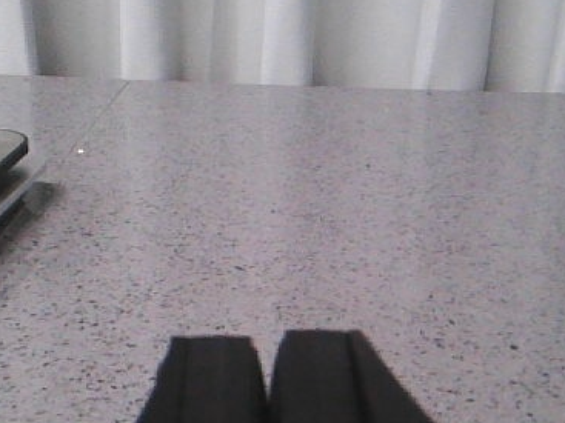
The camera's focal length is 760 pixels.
Query: Find the distance between the spot at pixel (534, 305) and the camera. Tell me briefly.
Result: 34.5 centimeters or so.
Query: Need depth of the spot at pixel (23, 128) from the camera. Tell me briefly.
Result: Somewhere near 55.0 centimeters.
Query: How far apart, point to point, are the spot at pixel (427, 13) and the spot at pixel (536, 33)? Tell me briefly.
Result: Approximately 10.3 centimeters.
Query: Camera-to-spot at pixel (527, 231) range? Answer in a sentence.
Result: I'd say 41.6 centimeters.
